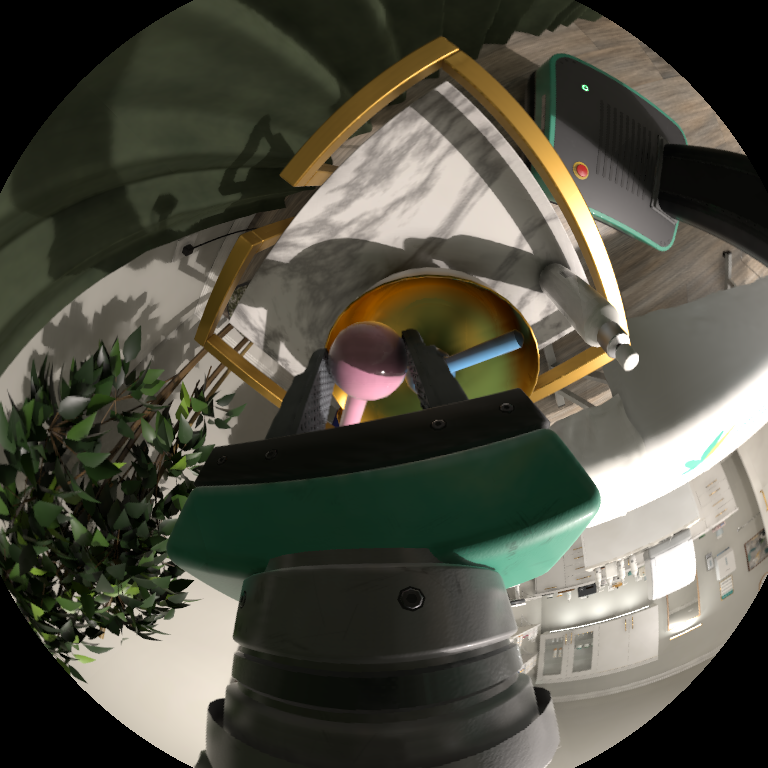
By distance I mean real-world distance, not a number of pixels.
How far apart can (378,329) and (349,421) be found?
0.265 ft

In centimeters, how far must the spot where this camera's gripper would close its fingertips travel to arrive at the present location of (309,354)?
15.9

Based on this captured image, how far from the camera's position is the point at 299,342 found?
1.012 ft

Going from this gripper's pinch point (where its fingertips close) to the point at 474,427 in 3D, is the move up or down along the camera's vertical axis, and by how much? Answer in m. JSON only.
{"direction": "down", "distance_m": 0.033}

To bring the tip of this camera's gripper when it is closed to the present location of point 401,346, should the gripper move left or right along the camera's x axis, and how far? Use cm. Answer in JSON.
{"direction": "right", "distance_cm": 2.3}

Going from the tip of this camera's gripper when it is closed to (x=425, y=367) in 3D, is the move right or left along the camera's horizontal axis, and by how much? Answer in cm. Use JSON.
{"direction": "right", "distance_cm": 3.2}

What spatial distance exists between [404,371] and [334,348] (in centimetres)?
4.7

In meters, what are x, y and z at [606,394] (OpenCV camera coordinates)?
(1.230, 0.058, 1.056)

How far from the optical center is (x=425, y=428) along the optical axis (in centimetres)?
6.9

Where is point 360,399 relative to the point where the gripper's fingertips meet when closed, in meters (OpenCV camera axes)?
(-0.004, 0.032, -0.012)

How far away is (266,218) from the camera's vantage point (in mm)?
767

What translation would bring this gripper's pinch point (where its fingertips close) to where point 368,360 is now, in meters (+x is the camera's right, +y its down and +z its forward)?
(0.003, 0.008, -0.036)

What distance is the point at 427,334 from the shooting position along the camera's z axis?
0.273m

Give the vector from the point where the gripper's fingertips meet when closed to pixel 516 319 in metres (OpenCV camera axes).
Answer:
(0.121, -0.032, 0.005)

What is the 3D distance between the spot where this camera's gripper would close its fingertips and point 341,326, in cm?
4.8

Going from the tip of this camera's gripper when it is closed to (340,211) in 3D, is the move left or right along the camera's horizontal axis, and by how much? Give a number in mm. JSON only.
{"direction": "left", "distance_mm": 28}

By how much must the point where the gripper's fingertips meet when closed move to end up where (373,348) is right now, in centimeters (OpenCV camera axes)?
(0.6, 0.1, -3.5)

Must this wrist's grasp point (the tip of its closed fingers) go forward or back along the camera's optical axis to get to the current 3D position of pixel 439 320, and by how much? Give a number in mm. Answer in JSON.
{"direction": "forward", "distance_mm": 75}

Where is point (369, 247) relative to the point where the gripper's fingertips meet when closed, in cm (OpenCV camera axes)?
(-0.2, -10.7, 3.6)

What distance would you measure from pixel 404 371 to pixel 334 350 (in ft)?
0.153
